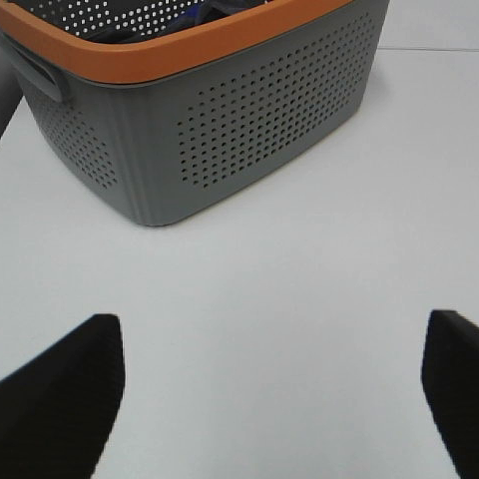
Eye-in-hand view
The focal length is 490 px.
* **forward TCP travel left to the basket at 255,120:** 34.4cm
